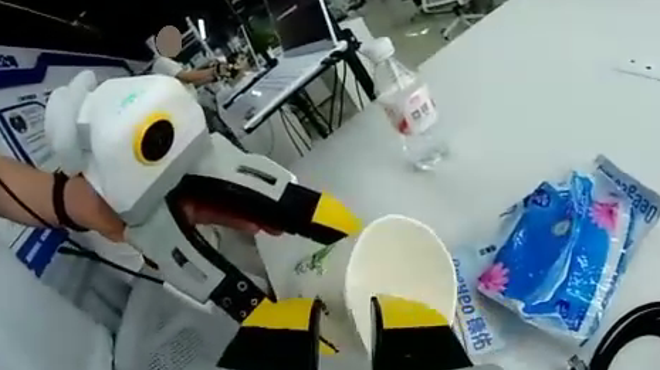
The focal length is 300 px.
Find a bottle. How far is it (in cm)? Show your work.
Pixel: (405, 98)
Edges: (385, 113), (428, 90)
Span in the image = √((428 - 385)² + (113 - 90)²) = 49 px
Physical span ≈ 5.6 cm
Distance from the camera = focal length · physical span / span in the image = 300 · 5.6 / 49 = 34.3 cm
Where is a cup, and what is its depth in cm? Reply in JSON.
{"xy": [396, 258], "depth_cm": 11.9}
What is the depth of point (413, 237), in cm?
12.7
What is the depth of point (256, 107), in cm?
56.6
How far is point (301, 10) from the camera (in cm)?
59.6
